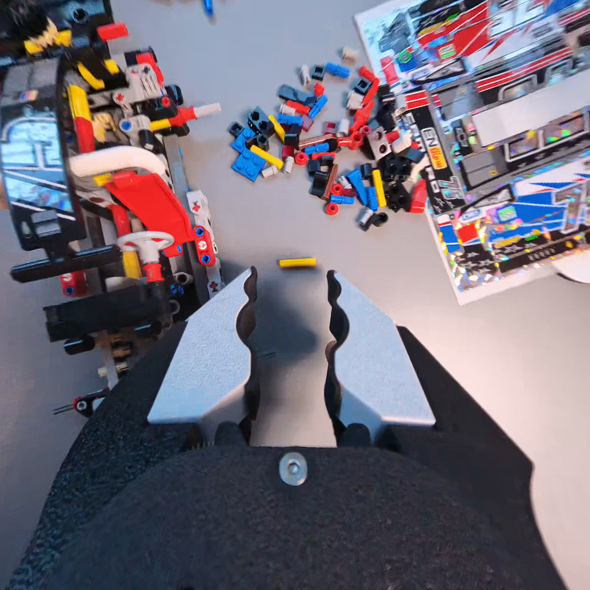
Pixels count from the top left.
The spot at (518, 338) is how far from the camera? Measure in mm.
Measured from the camera, the spot at (518, 338) is 163mm away.
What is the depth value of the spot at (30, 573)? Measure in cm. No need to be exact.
Seen from the camera, the spot at (30, 573) lies at a depth of 4cm.
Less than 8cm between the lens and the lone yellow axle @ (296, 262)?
No.
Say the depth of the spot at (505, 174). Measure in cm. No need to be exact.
Along the camera's viewing axis, the spot at (505, 174) is 16cm out.
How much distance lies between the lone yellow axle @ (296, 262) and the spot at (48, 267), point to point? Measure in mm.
Going straight from the lone yellow axle @ (296, 262) to the spot at (48, 267) covers 117mm.
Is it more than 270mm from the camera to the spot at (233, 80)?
No.
